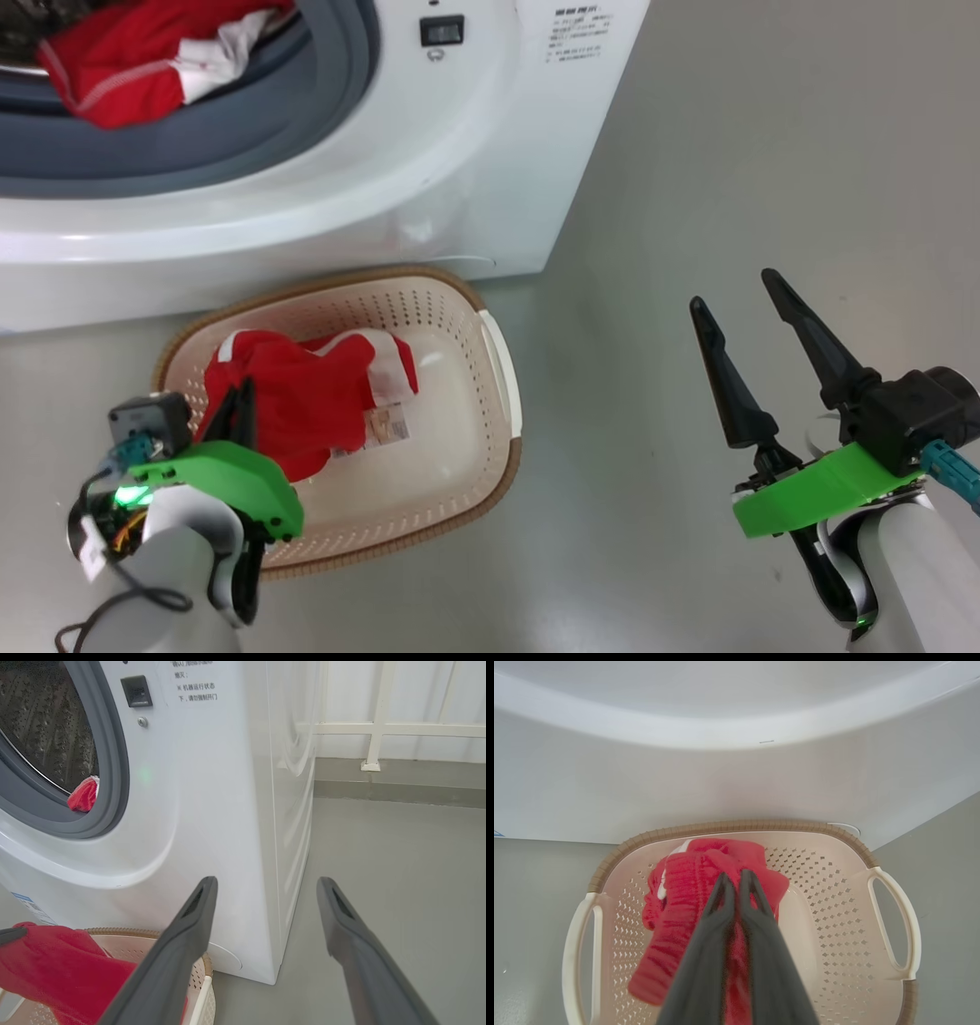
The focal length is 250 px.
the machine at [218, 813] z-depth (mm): 235
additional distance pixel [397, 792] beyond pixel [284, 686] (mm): 672
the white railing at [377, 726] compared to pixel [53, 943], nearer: pixel [53, 943]
